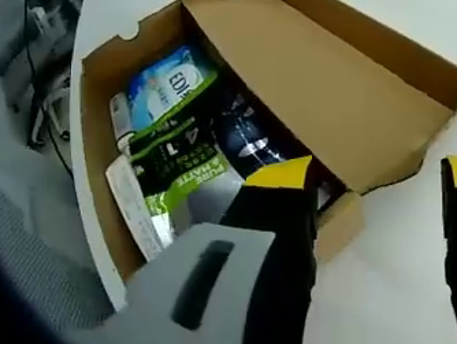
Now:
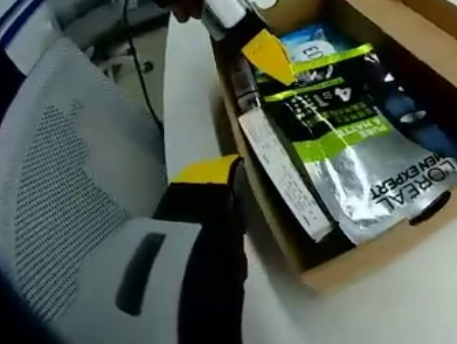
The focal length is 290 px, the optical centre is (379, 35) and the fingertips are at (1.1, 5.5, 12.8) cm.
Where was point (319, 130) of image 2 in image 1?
[167, 181]
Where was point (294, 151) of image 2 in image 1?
[147, 205]
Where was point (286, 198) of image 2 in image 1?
[145, 256]
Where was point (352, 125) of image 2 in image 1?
[191, 171]
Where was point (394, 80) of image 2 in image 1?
[240, 108]
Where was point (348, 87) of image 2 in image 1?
[196, 127]
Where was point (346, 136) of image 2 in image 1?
[185, 184]
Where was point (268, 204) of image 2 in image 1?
[127, 266]
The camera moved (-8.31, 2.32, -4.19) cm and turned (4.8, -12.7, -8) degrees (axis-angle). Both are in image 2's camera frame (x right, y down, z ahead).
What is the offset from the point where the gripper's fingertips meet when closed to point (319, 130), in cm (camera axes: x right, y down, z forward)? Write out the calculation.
Same point in image 1: (167, 181)
Lens distortion: too large to triangulate
Depth ≈ 20.8 cm
Right of the camera ≈ -4.5 cm
Down from the camera ≈ 7.2 cm
From the fingertips = (right, down, depth) - fingertips = (-4.5, 7.2, 20.8) - (1.1, 5.5, 12.8) = (-5.6, 1.7, 8.0) cm
Between the fingers? no
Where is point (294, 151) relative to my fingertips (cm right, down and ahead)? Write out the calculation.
Same point in image 1: (147, 205)
Lens distortion: too large to triangulate
Depth ≈ 18.9 cm
Right of the camera ≈ -6.0 cm
Down from the camera ≈ 8.3 cm
From the fingertips = (right, down, depth) - fingertips = (-6.0, 8.3, 18.9) - (1.1, 5.5, 12.8) = (-7.1, 2.8, 6.1) cm
Between the fingers? no
